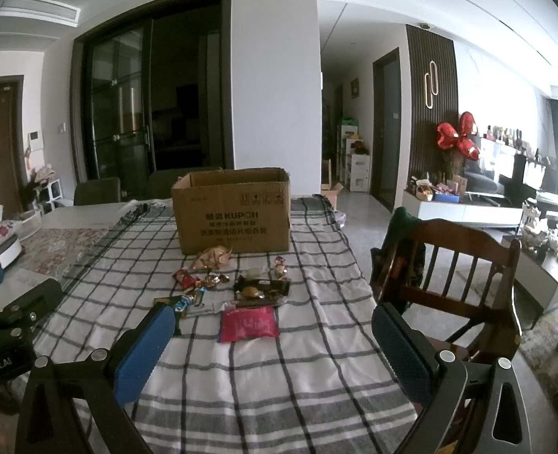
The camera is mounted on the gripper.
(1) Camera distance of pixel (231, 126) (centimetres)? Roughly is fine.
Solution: 148 centimetres from the camera.
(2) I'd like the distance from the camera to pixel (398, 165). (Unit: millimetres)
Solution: Roughly 2565 millimetres from the viewpoint.
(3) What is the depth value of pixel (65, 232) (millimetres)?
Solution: It's about 609 millimetres away.
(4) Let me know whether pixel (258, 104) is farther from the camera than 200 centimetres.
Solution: no
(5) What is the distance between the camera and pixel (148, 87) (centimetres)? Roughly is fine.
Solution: Depth: 144 centimetres.
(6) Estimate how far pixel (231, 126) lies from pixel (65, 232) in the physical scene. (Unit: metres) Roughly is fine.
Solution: Around 1.19 metres.
